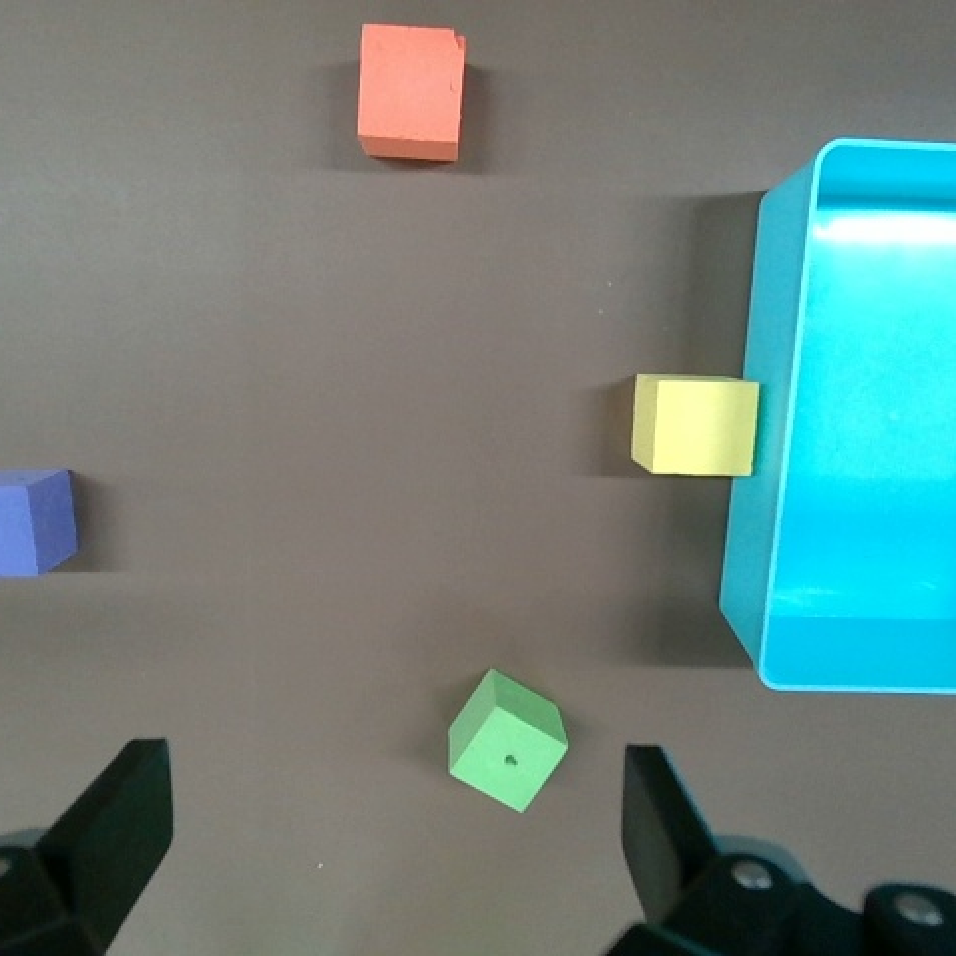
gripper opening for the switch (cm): not visible
pixel of the green cube: (504,741)
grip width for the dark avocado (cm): dark avocado not visible
